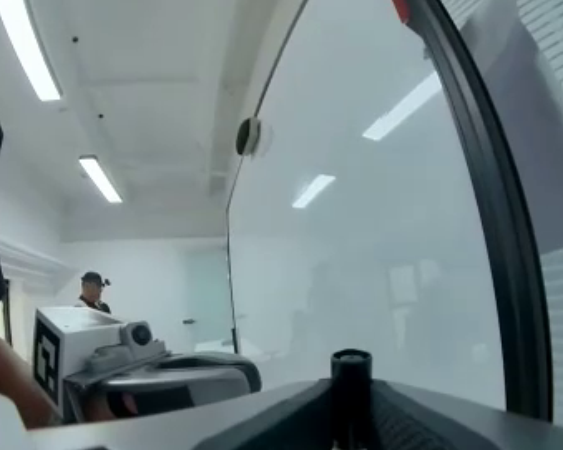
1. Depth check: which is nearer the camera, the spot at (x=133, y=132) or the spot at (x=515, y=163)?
Comparing how far the spot at (x=133, y=132) and the spot at (x=515, y=163) are from the camera, the nearer is the spot at (x=515, y=163).
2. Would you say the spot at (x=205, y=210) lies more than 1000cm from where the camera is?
nope
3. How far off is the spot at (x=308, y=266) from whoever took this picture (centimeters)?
In this image, the depth of the spot at (x=308, y=266) is roughly 34cm.
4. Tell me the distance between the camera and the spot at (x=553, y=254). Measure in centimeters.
The z-distance from the camera to the spot at (x=553, y=254) is 7cm.
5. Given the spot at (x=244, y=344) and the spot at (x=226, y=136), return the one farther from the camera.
Comparing the spot at (x=226, y=136) and the spot at (x=244, y=344), the more distant object is the spot at (x=226, y=136).
